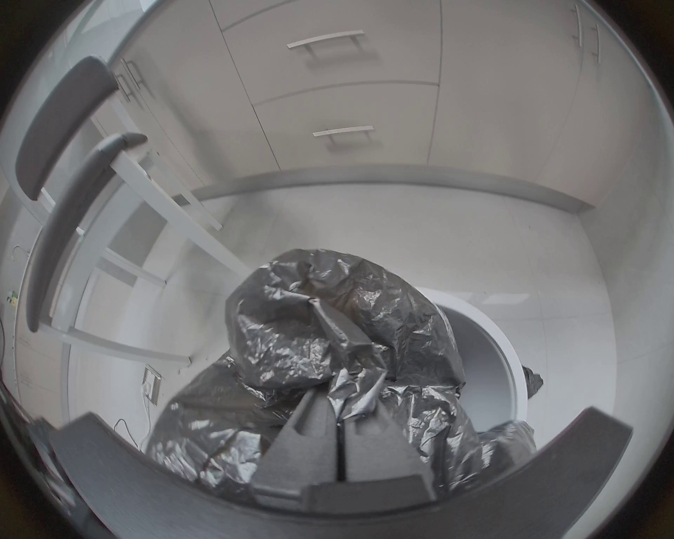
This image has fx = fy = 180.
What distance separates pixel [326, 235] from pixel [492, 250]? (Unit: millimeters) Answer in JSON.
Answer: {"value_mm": 475}
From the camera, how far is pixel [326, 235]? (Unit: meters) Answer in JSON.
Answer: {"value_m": 0.518}
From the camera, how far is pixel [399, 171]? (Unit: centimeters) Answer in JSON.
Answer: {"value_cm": 53.2}
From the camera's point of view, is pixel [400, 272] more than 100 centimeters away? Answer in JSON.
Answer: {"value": false}
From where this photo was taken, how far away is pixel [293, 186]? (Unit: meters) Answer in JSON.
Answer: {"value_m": 0.663}
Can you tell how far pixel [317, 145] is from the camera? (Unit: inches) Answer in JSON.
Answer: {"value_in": 17.6}
